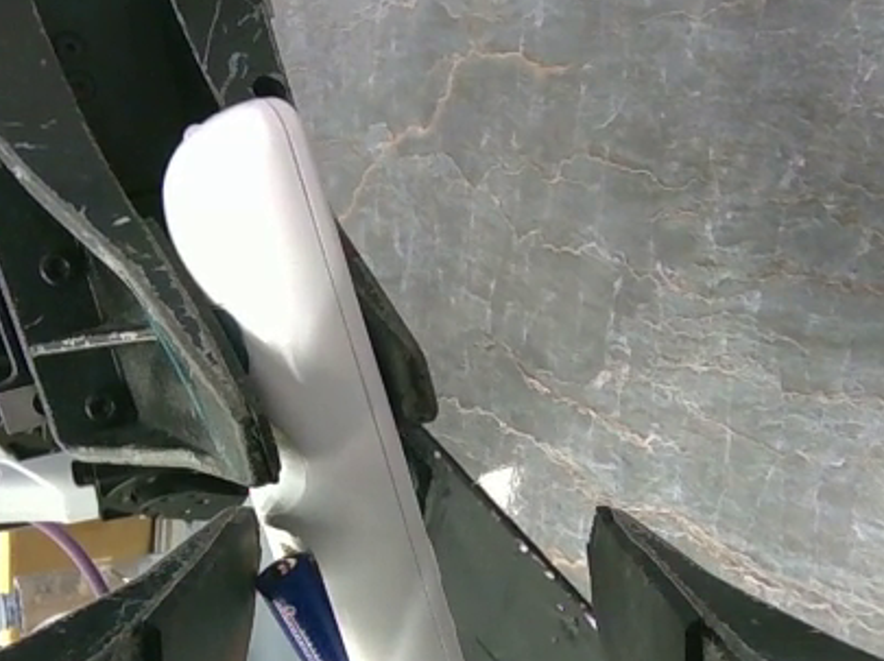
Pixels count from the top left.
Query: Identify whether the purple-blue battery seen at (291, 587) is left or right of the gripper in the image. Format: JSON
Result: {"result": "left"}
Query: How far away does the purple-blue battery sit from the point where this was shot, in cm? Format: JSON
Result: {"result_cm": 14.6}
